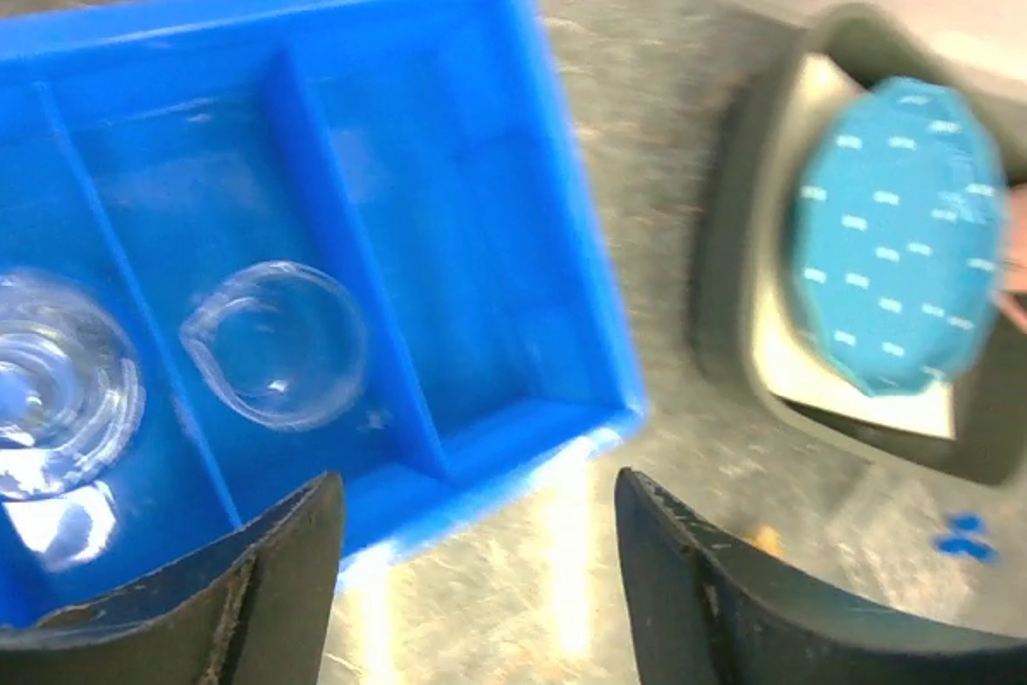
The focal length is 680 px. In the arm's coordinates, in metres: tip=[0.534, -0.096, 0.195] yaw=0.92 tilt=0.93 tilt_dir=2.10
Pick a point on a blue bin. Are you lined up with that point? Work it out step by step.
Blue bin: at (367, 133)
Spot straight below the gripper: (305, 424)
Error right in the image ~ 0.029 m
Error up in the image ~ 0.134 m
Image right, in the arm's axes = (cos(yaw), sin(yaw)) = (cos(0.92), sin(0.92)) = (0.606, 0.796)
Image up, in the arm's axes = (-sin(yaw), cos(yaw)) = (-0.796, 0.606)
Move = error right * image right + error up * image up = 0.029 * (0.606, 0.796) + 0.134 * (-0.796, 0.606) = (-0.089, 0.104) m
Goal = tip + move = (0.534, -0.096) + (-0.089, 0.104) = (0.445, 0.008) m
Distance to move = sqrt((-0.089)**2 + 0.104**2) = 0.137 m
Lined up (within 0.02 m)? 0.137 >= 0.02, so no
